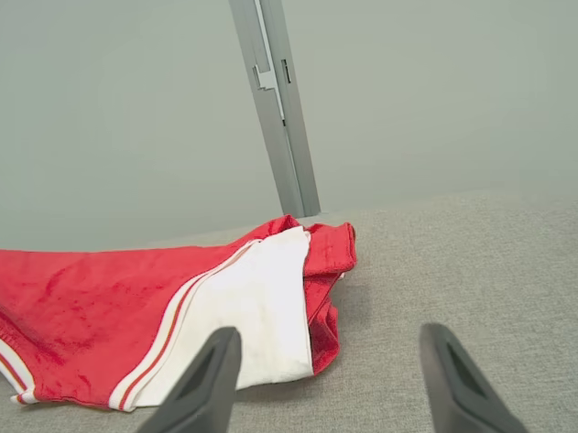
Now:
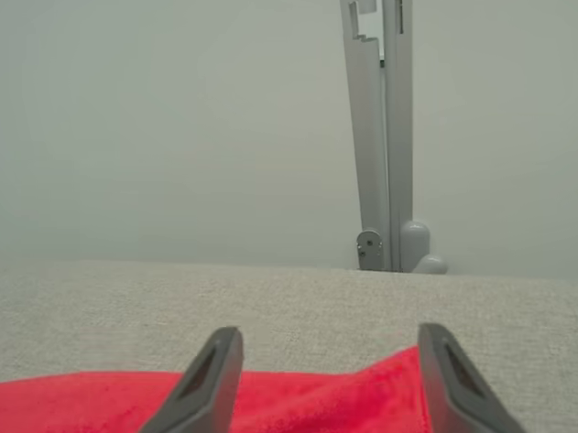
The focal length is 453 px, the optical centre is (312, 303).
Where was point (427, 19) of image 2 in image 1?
[305, 73]
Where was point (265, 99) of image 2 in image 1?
[201, 139]
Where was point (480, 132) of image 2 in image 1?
[354, 142]
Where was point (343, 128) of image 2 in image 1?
[261, 152]
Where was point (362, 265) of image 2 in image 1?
hidden
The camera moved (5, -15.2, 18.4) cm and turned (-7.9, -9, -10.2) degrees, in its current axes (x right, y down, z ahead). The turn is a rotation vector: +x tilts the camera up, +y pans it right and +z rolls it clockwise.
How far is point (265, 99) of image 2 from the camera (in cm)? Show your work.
Same point in image 1: (201, 139)
Lens distortion: small
Corrected for the turn = (201, 139) rotated by (7.9, 9, 10.2) degrees = (307, 57)
Disparity in x = 307 - 265 = 42 px
Pixels from centre = 307 - 312 = -5 px
Depth = (focal length * move right - pixels from centre * move ahead) / disparity = (453 * 5 - (-5) * 18.4) / 42 = (2265 - (-92)) / 42 = 2357 / 42 = 56.1 cm
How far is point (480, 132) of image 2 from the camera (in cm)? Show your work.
Same point in image 1: (354, 142)
Lens distortion: small
Corrected for the turn = (354, 142) rotated by (7.9, 9, 10.2) degrees = (469, 79)
Disparity in y = 79 - 132 = -53 px
Pixels from centre = 79 - 303 = -224 px
Depth = (focal length * move down - pixels from centre * move ahead) / disparity = (453 * (-15.2) - (-224) * 18.4) / (-53) = (-6885.6 - (-4121.6)) / (-53) = -2764 / (-53) = 52.2 cm
